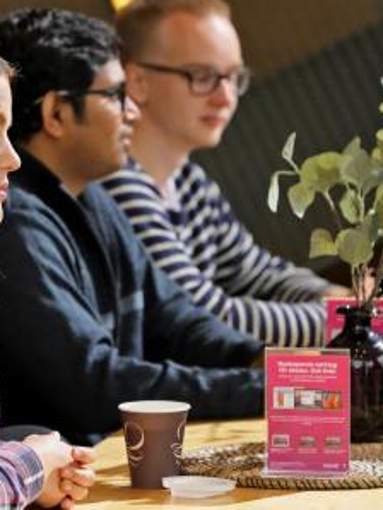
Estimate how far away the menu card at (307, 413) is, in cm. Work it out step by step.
Edge pixels: (308, 348), (308, 477)
Physical size ≈ 17.5 cm
Apparent size = 477 − 348 = 129 px
Focal length ≈ 2480 px
Depth = focal length × physical size ÷ apparent size = 2480 × 17.5 ÷ 129 = 336.4 cm
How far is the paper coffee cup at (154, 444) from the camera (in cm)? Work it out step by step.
Edge pixels: (154, 400), (154, 489)
Physical size ≈ 11.9 cm
Apparent size = 489 − 400 = 89 px
Depth = focal length × physical size ÷ apparent size = 2480 × 11.9 ÷ 89 = 331.6 cm
